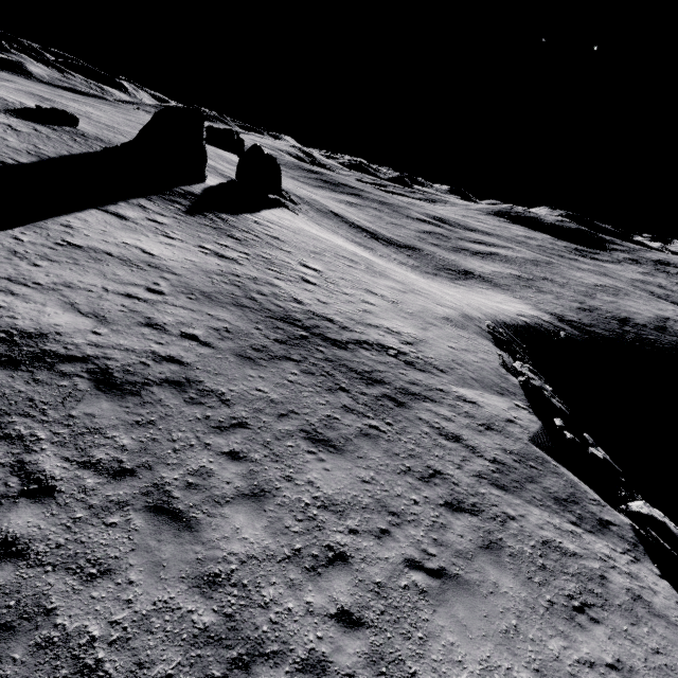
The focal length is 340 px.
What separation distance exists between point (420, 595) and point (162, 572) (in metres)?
4.96

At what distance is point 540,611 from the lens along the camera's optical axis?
7340mm

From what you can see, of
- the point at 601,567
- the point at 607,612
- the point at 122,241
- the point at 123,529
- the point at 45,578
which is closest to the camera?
the point at 45,578

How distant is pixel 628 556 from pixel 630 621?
8.76ft

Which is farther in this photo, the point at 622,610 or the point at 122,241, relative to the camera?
the point at 122,241

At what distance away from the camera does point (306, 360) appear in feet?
42.4

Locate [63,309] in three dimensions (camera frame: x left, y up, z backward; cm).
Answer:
(888, 94, -1091)

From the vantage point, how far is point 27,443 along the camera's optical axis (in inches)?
273

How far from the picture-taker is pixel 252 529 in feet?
23.0

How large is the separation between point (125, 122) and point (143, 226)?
50715mm

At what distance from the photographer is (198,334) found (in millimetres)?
12094

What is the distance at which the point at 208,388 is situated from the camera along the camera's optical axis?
10.0m

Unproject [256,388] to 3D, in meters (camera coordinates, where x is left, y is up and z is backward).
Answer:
(2.59, -1.55, -10.70)

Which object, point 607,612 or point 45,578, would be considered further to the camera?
point 607,612

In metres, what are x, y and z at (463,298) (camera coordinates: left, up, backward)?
(-16.62, 5.44, -45.25)

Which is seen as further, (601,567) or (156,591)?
(601,567)

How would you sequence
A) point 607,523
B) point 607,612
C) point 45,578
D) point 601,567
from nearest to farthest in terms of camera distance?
point 45,578
point 607,612
point 601,567
point 607,523

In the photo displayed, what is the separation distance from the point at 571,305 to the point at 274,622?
82443 millimetres

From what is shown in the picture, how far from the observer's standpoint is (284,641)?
562 cm

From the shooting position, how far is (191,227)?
22000mm

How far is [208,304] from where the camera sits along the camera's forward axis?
14.1 metres

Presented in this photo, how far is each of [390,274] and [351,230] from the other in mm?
38626

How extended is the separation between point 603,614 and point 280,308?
560 inches
